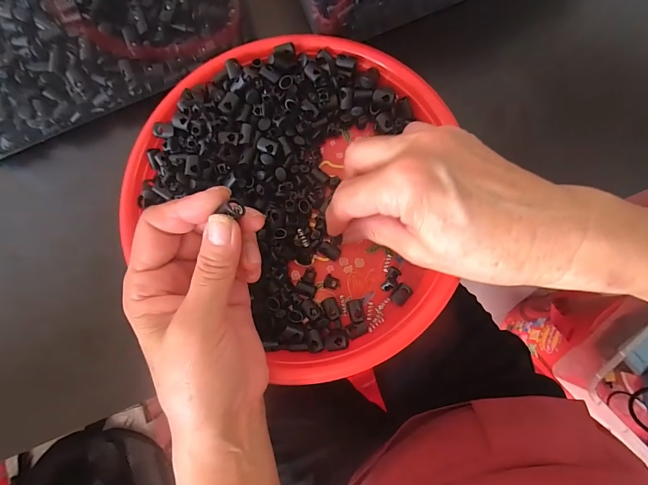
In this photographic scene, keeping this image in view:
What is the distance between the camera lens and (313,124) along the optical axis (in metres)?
0.264

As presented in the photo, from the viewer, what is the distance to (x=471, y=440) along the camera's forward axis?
0.310m

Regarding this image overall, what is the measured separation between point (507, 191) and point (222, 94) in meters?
0.199

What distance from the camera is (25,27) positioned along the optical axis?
0.262 meters

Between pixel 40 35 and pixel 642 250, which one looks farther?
pixel 40 35

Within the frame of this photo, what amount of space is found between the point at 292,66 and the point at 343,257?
0.474 feet

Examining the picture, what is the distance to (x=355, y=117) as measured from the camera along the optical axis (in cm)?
26.2

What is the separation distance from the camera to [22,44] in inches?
10.50

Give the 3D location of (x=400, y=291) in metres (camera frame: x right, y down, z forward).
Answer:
(0.052, 0.034, 0.242)

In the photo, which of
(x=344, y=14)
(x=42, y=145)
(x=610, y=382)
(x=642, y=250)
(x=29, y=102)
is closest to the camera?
(x=642, y=250)

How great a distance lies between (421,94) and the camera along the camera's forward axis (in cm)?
24.7

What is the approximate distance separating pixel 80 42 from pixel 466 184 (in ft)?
0.948

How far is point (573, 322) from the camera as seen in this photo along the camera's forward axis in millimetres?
663

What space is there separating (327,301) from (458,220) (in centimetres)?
11.7

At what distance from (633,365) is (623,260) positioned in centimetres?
56.4

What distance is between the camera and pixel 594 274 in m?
0.157

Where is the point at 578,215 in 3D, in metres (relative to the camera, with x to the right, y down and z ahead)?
(0.115, -0.012, 0.159)

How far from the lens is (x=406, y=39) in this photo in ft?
1.105

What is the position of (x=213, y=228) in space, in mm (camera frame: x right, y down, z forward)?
(-53, -7, 169)

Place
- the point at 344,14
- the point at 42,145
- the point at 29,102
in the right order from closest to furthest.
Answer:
the point at 344,14 → the point at 29,102 → the point at 42,145

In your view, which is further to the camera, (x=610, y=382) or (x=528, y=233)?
(x=610, y=382)

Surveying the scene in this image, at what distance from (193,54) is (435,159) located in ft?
0.731

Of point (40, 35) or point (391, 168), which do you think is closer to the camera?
point (391, 168)
